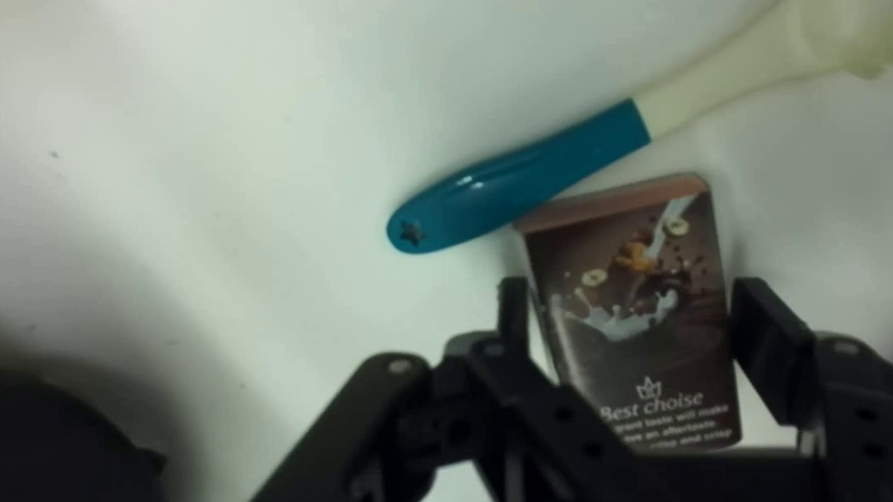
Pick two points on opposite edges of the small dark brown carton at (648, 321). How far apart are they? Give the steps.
Physical span ~ 4.6 cm
Edges: (545, 342), (726, 306)
Span in pixels = sqrt((726 - 545)**2 + (342 - 306)**2) = 185 px
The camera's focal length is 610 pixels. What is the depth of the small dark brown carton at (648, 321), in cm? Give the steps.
Depth = focal length * physical span / span in pixels = 610 * 4.6 / 185 = 15.2 cm
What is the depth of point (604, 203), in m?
0.151
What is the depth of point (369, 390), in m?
0.109
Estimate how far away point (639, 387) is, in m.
0.159
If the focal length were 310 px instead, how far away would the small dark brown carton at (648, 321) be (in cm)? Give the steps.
Depth = focal length * physical span / span in pixels = 310 * 4.6 / 185 = 7.7 cm
